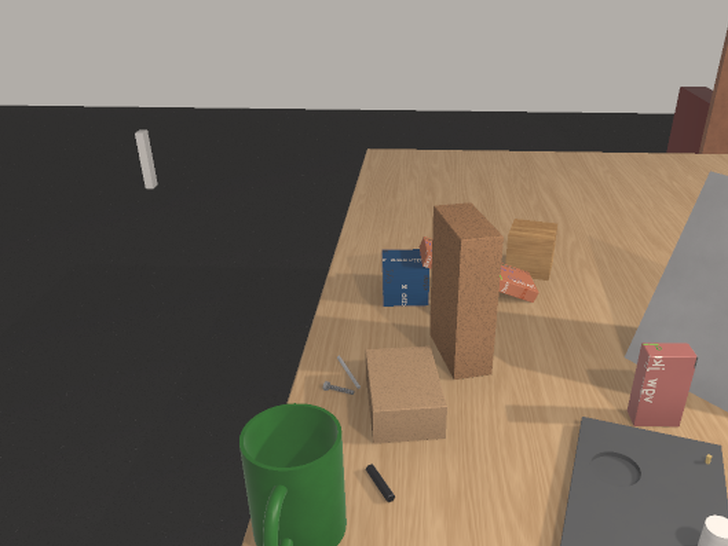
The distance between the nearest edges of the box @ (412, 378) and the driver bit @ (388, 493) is 33mm.
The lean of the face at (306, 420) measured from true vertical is 0 deg.
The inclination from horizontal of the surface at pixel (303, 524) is 90 deg.
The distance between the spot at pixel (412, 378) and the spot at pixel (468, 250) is 134mm.
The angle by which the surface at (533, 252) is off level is 90 deg.
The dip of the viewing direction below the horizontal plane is 27 deg.
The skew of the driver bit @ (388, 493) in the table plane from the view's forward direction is 24 deg.
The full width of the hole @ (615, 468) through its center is 42mm.
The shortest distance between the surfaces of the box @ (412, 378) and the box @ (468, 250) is 23mm.
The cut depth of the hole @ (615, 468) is 5mm.
